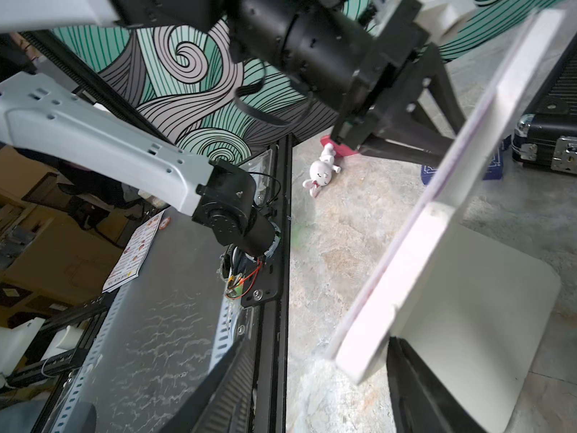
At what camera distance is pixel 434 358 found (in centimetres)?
21.5

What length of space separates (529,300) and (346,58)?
0.249 m

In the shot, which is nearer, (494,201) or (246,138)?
(494,201)

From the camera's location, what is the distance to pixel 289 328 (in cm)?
32.1

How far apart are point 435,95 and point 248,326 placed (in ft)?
1.118

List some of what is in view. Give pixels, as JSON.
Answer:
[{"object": "menu holder", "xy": [467, 300]}]

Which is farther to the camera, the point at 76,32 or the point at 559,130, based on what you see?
the point at 76,32

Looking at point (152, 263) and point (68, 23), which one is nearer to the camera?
point (68, 23)

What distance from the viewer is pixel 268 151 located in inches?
24.29

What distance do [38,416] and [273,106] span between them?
2.438 feet

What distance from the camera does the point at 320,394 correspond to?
25.6cm

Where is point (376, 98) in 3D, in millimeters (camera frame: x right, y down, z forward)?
(61, -76, 161)

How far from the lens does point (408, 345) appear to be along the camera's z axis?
8.4cm

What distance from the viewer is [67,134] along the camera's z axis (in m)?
0.270

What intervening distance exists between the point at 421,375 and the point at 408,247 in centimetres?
3.8

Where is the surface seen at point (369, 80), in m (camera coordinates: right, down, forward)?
(0.048, -0.075, 0.138)

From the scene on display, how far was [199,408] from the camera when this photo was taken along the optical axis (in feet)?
0.220

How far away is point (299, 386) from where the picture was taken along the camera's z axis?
0.898ft
